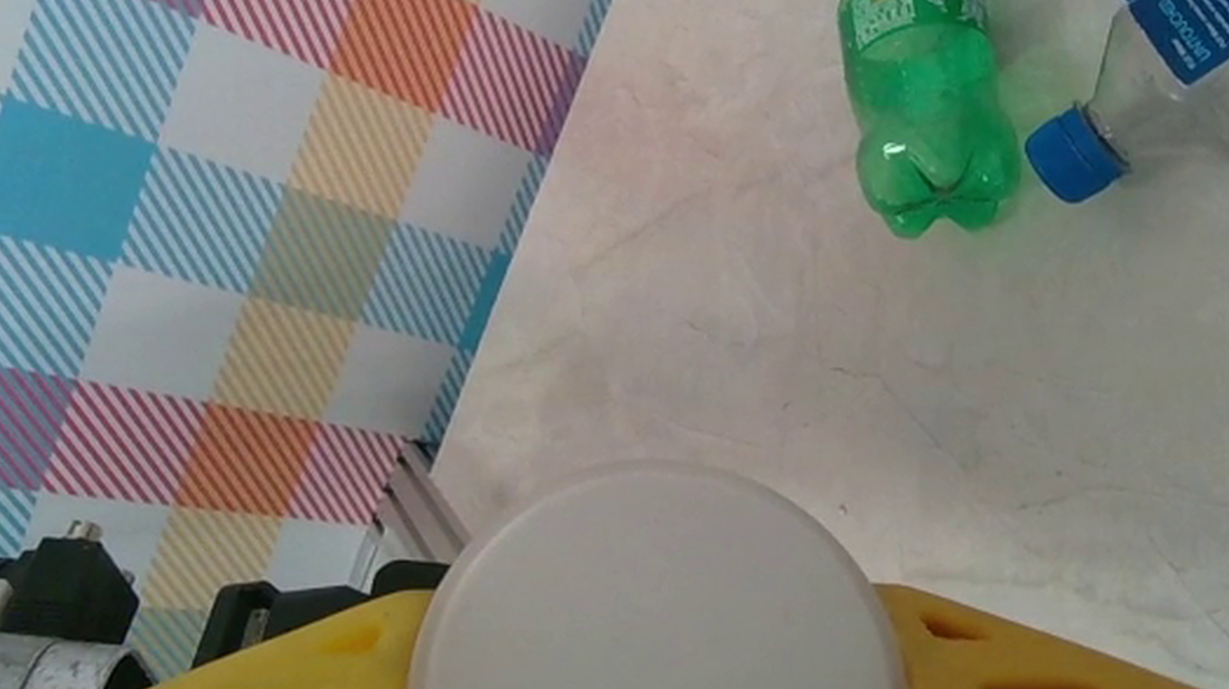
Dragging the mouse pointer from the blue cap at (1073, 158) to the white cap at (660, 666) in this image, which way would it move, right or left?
left
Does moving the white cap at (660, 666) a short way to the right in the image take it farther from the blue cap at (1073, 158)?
no
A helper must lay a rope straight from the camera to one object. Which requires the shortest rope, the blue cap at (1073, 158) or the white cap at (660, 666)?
the white cap
